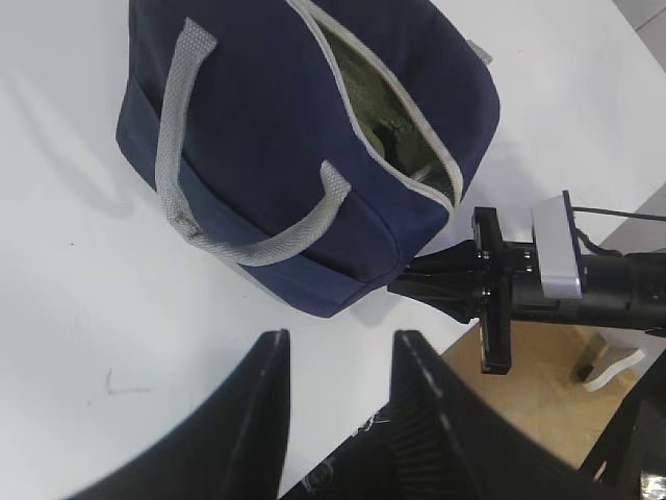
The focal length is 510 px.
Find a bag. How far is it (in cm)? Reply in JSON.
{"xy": [291, 135], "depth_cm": 27.9}
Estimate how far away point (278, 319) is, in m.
0.446
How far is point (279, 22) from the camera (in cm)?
28.3
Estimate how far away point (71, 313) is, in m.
0.397
